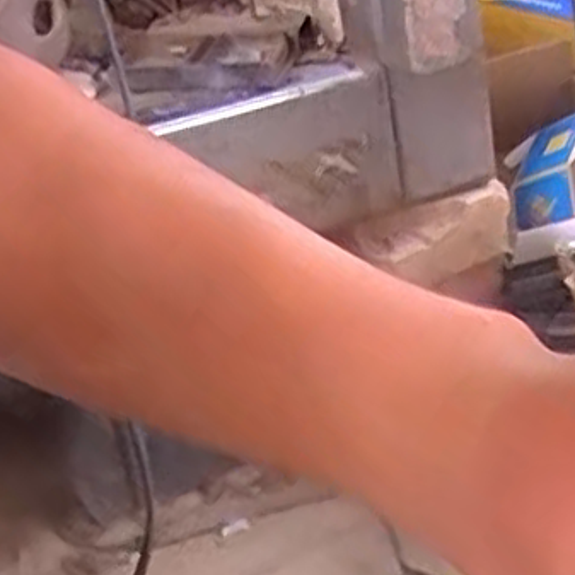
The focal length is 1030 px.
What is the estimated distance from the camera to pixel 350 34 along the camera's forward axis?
26.83 inches

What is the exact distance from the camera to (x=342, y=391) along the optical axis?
0.786 feet

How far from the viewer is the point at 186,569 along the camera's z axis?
29.02 inches

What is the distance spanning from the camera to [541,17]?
792mm

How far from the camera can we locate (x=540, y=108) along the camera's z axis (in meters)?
0.853

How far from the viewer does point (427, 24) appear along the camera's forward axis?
2.205ft

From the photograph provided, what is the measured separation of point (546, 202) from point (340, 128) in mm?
213

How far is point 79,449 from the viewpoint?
2.557 ft

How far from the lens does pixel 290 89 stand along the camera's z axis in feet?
2.119

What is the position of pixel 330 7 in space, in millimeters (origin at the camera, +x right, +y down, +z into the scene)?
(29, -191, 695)

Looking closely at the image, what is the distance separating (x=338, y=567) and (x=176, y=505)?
159 mm

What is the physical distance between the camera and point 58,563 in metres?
0.764

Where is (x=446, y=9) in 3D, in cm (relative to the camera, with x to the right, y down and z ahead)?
(10.6, -18.7, 67.6)

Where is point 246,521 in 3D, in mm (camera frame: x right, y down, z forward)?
(-29, 170, 767)
